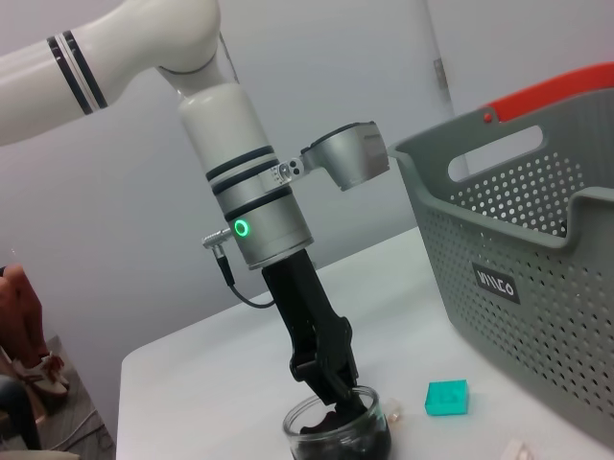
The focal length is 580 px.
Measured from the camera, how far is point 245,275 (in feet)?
3.14

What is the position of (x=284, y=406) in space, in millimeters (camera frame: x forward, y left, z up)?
(581, 29, -174)

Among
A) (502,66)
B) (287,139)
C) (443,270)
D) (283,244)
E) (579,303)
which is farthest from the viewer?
(287,139)

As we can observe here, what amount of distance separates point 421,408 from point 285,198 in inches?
8.70

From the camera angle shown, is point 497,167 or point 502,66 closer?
point 497,167

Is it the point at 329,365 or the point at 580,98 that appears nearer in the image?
the point at 329,365

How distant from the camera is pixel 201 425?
0.60 meters

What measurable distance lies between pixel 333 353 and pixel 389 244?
443mm

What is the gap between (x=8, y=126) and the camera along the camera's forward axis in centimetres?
41.4

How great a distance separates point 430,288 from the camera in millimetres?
712

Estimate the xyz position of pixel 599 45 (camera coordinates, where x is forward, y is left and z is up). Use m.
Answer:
(0.611, -0.298, 0.195)

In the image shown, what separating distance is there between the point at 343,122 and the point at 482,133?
33.7 cm

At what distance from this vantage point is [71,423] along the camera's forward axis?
7.904 ft

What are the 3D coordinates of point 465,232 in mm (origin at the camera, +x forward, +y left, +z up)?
(454, -119, 0)

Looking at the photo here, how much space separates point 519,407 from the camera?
0.47 metres

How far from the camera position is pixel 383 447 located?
45.2 centimetres

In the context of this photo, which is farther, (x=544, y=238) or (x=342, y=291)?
(x=342, y=291)

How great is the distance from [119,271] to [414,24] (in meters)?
0.59

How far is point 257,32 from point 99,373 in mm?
601

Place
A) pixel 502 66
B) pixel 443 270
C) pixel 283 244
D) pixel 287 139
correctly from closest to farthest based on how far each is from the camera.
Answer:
pixel 283 244 < pixel 443 270 < pixel 502 66 < pixel 287 139

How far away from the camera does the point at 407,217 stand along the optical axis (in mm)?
975

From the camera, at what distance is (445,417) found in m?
0.49

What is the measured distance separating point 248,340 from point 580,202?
0.52 meters
